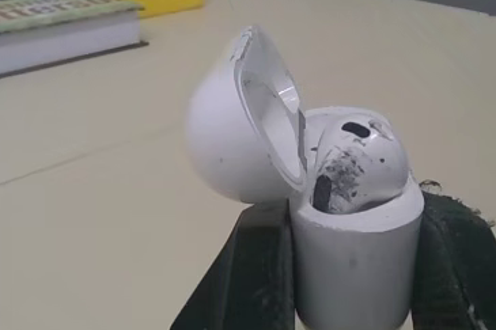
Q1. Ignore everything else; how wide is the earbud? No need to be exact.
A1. Something like 14 mm.

